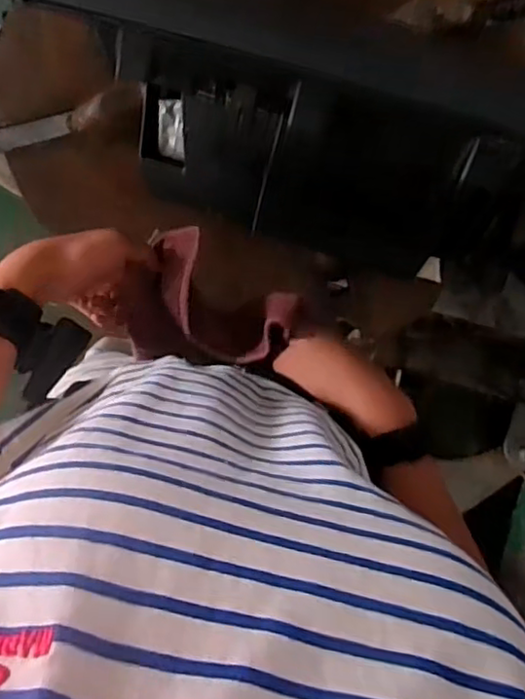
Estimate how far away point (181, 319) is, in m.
0.49
